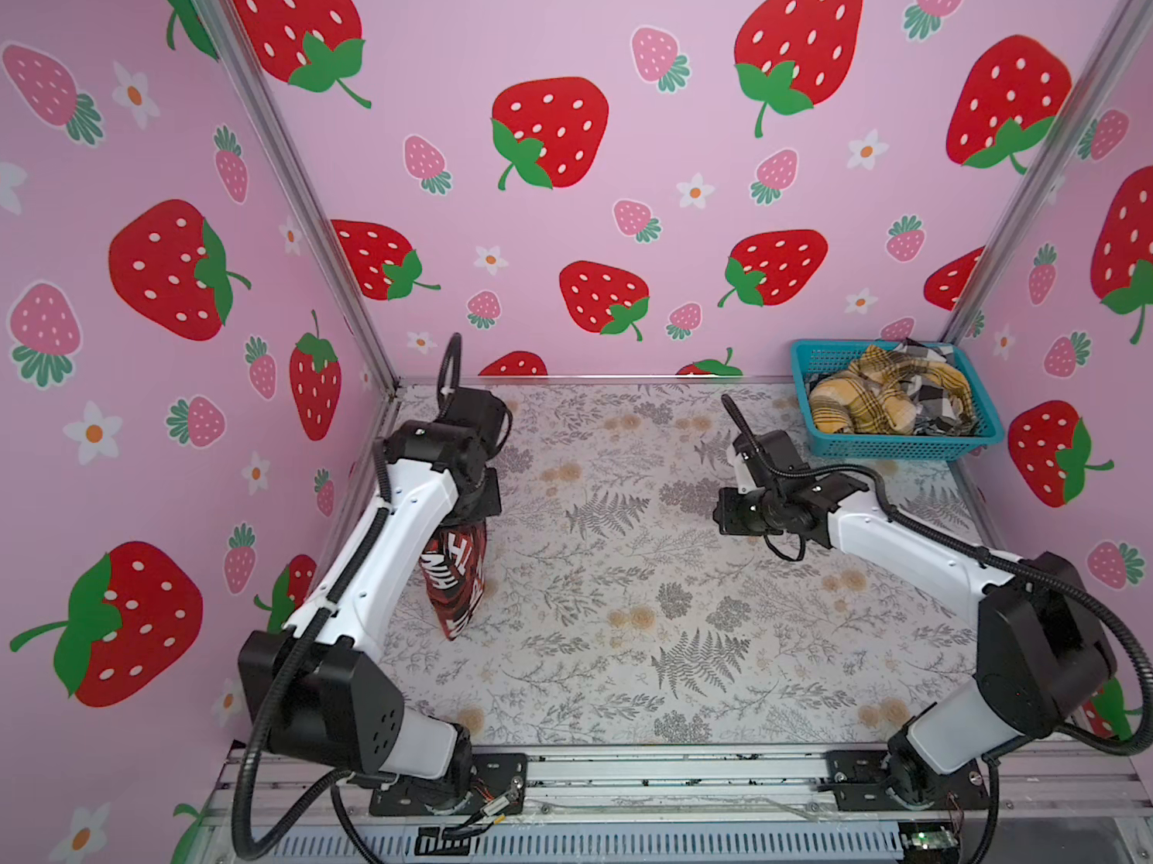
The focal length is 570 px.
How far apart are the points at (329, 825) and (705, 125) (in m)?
1.092
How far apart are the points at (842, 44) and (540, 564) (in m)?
0.906
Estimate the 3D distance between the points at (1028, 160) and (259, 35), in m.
1.158
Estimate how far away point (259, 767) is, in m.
0.357
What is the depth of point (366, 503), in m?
1.056
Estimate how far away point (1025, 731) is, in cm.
46.8
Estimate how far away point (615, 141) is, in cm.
88.7
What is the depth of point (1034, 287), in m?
0.949
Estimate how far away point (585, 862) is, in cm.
70.1
